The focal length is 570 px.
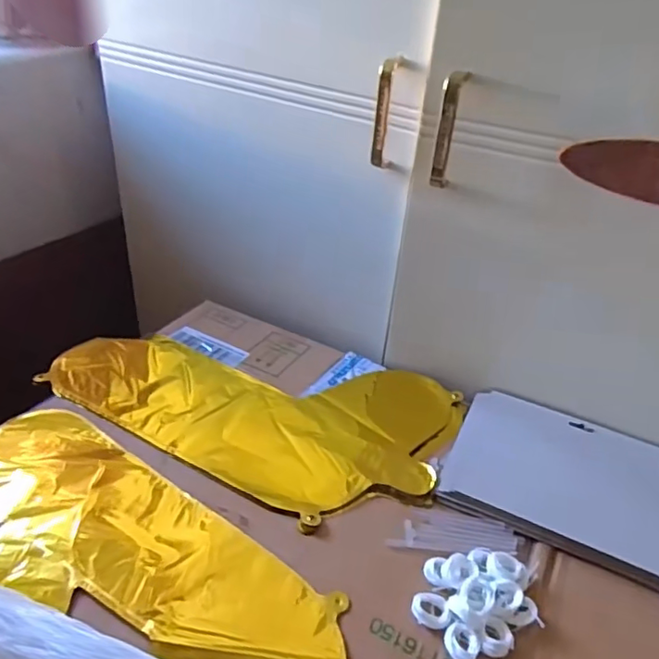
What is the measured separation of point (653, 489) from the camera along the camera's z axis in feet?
1.74

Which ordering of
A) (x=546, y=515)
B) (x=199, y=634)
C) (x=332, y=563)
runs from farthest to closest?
(x=546, y=515)
(x=332, y=563)
(x=199, y=634)

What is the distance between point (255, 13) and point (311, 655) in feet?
2.57

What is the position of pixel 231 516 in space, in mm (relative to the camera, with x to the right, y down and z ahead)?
(-81, 156, 474)

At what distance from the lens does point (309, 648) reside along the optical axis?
39.2 centimetres

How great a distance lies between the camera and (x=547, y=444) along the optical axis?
570 mm

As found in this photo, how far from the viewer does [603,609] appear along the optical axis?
1.431 feet

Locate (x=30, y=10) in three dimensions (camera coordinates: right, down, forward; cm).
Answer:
(-51.1, -54.4, 97.3)

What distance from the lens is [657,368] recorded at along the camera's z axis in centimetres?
66.2

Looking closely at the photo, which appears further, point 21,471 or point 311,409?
point 311,409

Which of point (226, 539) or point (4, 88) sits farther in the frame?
point (4, 88)

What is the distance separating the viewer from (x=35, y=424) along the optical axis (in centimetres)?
54.7

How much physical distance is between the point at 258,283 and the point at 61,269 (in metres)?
0.39

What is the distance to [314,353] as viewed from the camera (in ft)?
2.30

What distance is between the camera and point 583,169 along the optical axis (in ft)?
1.58

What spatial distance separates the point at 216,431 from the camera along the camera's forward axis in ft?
1.84

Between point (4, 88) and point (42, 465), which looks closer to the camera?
point (42, 465)

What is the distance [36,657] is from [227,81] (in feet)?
2.43

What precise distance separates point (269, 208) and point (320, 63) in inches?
10.53

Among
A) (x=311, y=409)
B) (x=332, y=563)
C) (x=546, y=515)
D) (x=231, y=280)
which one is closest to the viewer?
(x=332, y=563)

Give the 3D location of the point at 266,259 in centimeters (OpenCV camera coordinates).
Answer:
(-11.8, -13.0, 106.4)

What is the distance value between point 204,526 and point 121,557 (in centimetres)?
6.5

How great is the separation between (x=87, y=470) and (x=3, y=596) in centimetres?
12.1
